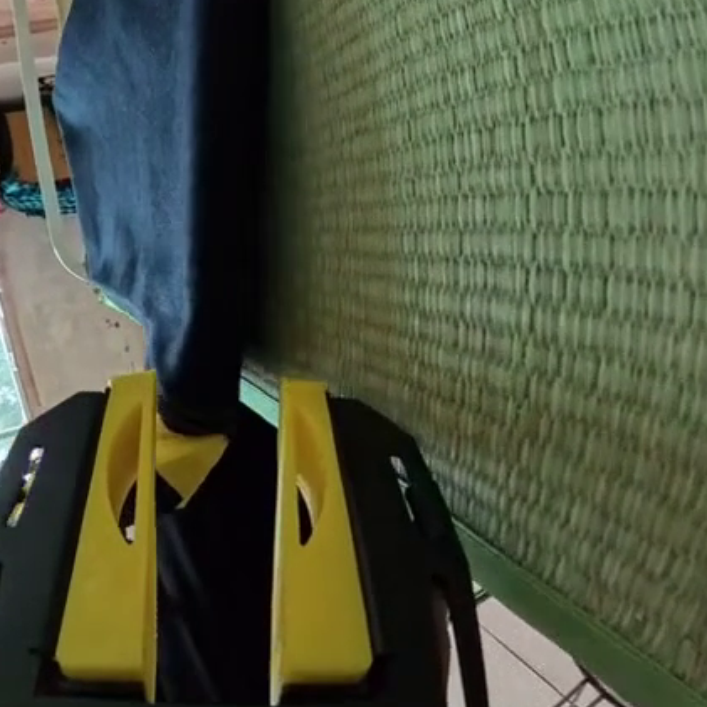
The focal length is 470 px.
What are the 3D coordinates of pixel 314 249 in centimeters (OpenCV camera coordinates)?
(-1.2, -3.5, 15.7)

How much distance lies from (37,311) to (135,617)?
2.84 m

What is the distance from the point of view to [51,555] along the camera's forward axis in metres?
0.06

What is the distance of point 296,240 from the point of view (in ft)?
0.55

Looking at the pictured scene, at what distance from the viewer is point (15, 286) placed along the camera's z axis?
84.98 inches

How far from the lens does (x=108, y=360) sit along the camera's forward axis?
2.64m

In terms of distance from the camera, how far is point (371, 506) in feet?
0.28

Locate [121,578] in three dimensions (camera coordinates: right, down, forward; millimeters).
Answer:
(-35, 35, 61)

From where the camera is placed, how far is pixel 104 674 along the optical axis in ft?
0.16

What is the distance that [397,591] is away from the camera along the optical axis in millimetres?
72

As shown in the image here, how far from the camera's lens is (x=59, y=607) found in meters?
0.05

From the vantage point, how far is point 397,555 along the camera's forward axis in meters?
0.08

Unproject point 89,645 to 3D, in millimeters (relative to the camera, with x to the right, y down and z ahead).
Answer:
(-35, 42, 51)
